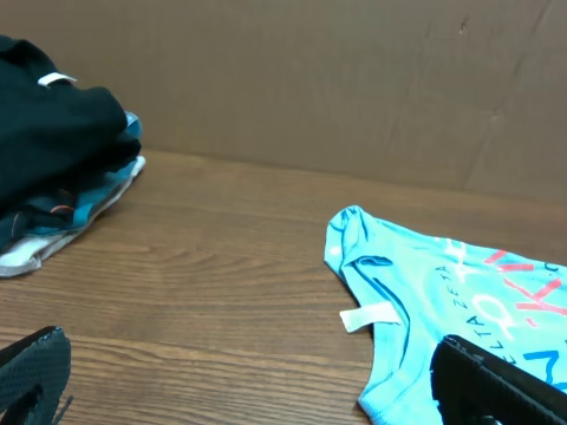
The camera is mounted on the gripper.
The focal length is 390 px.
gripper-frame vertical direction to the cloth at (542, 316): down
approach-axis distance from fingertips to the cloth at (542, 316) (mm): 226
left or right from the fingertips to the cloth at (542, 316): right
